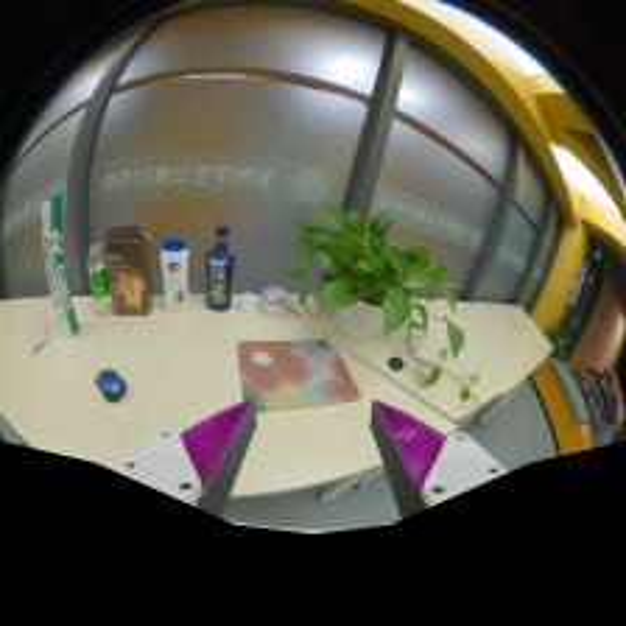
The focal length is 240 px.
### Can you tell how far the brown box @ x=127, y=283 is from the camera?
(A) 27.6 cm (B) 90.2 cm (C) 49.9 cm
C

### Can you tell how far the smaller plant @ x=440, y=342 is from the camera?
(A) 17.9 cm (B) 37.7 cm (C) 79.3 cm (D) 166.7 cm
C

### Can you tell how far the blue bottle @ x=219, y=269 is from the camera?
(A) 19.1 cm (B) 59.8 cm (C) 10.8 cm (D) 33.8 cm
B

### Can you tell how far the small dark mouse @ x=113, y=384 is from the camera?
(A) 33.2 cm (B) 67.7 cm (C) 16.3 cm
A

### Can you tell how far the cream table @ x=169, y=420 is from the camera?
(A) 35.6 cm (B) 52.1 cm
A

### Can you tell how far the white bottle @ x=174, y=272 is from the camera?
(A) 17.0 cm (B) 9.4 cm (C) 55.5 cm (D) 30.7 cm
C

